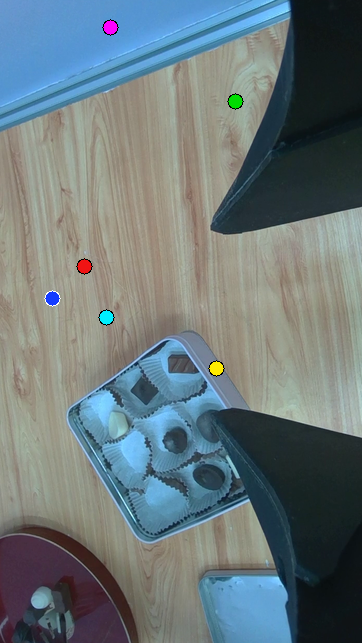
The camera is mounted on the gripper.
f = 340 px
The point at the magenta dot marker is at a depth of 398 mm.
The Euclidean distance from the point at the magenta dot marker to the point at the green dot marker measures 191 mm.
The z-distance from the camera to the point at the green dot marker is 353 mm.
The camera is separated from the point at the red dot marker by 440 mm.
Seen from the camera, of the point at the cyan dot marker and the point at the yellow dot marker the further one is the point at the cyan dot marker.
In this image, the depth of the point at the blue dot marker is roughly 464 mm.
